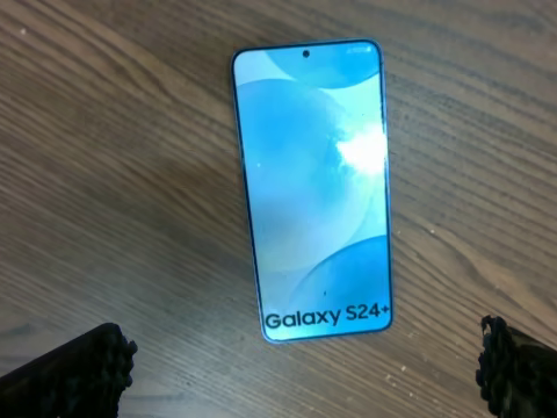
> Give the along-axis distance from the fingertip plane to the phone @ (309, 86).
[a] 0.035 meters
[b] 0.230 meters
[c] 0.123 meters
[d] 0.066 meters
c
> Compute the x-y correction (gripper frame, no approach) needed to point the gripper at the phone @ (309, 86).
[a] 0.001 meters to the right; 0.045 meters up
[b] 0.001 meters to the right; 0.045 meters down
a
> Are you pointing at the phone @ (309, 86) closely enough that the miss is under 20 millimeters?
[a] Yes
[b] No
b
